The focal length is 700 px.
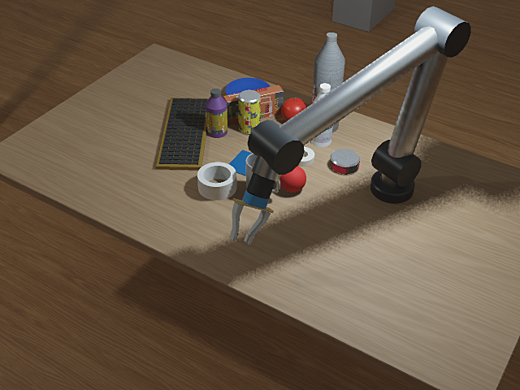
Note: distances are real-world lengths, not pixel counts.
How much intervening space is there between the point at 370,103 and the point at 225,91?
1.25 meters

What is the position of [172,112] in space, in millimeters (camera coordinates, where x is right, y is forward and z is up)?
(-274, 2196, 258)

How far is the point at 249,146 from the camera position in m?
1.61

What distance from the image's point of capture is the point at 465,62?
3.69 m

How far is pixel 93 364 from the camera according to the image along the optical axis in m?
2.23

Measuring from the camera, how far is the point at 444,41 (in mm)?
1633

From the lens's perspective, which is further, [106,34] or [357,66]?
[106,34]

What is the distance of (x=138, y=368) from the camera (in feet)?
7.29

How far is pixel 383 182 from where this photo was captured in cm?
190.6

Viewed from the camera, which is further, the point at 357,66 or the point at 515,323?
the point at 357,66

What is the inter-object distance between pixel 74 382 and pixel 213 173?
814mm

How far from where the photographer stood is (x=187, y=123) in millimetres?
2153

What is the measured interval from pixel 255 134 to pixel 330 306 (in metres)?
0.43

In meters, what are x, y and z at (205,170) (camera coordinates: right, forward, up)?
(-0.151, 1.930, 0.068)

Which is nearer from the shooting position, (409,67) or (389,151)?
(409,67)

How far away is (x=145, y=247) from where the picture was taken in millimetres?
1778

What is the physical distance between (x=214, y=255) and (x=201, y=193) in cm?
23.7
